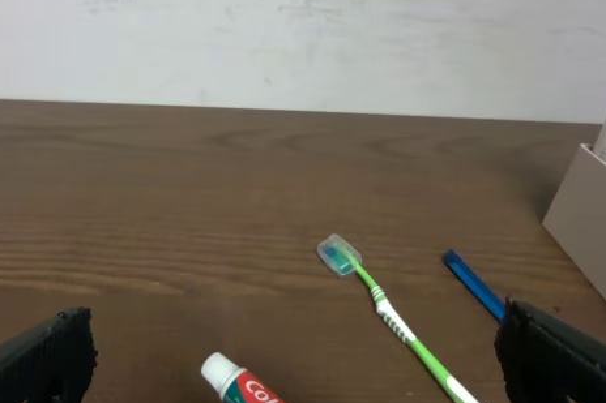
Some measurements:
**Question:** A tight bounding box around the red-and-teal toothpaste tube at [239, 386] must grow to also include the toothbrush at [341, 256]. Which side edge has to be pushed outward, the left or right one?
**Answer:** Right.

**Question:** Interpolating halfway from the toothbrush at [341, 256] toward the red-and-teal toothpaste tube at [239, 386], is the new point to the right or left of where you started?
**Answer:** Left.

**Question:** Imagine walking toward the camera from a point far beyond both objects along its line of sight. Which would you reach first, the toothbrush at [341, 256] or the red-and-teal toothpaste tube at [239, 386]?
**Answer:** The toothbrush.

